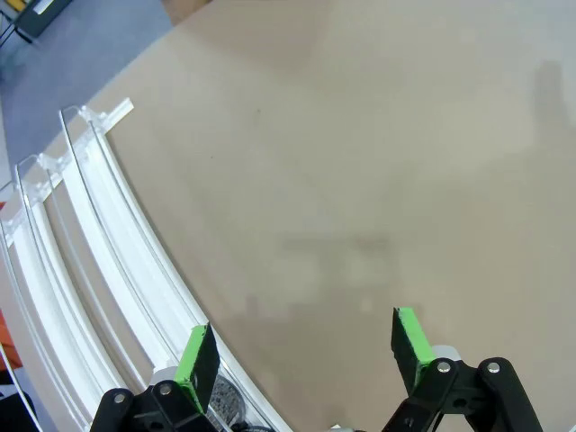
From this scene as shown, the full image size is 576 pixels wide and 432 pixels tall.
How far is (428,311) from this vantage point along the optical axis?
0.228m

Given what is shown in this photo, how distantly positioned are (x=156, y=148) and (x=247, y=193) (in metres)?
0.104

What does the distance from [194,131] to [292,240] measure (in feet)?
0.436

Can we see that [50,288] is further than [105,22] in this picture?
No

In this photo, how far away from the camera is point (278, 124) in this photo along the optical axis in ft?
0.881

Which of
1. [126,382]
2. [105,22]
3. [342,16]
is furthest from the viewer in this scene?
[105,22]

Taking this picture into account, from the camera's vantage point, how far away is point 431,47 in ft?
0.845

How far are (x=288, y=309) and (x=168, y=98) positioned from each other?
226 mm

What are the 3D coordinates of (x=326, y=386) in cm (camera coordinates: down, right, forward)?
(12.9, 2.9, 23.2)

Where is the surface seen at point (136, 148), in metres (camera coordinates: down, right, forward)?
(-0.071, -0.147, 0.287)

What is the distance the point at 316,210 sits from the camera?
9.95 inches

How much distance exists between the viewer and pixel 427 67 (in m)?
0.256

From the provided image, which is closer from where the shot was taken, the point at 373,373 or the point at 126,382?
the point at 373,373

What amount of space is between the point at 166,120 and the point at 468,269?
296 millimetres

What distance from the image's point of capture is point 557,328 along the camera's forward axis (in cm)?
20.4

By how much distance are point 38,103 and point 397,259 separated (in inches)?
70.73

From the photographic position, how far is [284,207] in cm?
25.7

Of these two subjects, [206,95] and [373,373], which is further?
[206,95]

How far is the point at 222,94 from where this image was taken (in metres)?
0.281

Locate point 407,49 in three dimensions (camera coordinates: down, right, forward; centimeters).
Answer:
(-16.0, 11.0, 26.1)

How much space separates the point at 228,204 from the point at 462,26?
0.953 feet

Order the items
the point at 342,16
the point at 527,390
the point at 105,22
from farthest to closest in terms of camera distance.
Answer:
the point at 105,22, the point at 342,16, the point at 527,390

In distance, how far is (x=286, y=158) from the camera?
0.862 ft
